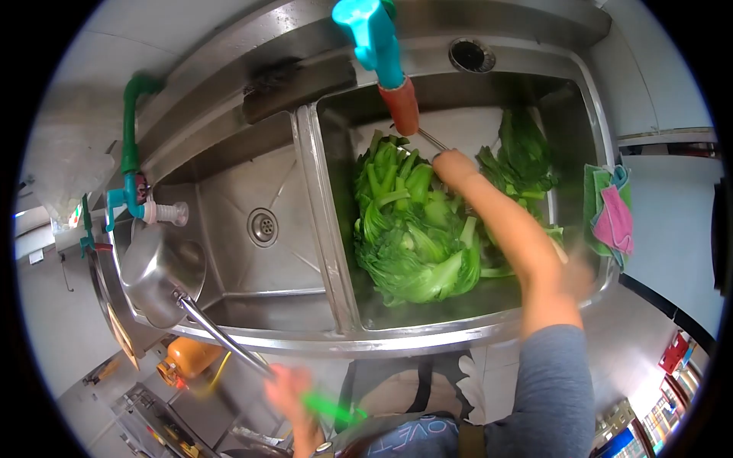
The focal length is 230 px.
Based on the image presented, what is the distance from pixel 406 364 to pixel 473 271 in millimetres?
287

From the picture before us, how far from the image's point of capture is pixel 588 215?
331 mm

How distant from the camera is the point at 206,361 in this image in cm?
127.8

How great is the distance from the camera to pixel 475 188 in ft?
1.125

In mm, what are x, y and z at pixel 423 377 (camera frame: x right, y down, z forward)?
(110, 307, 433)

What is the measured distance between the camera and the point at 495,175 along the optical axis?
0.478 m

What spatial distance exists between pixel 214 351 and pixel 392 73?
6.736 ft

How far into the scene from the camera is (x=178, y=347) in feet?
3.704

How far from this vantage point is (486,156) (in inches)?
18.87

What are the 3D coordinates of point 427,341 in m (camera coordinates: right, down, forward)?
(0.098, 0.189, 0.382)

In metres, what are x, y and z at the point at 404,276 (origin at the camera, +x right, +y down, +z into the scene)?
(0.058, 0.076, 0.430)

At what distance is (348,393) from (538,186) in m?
0.712

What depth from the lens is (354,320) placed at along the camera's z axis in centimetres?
39.9

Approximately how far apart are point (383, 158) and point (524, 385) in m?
0.461

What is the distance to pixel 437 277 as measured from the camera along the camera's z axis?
406 millimetres

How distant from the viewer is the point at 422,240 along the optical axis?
0.435 meters
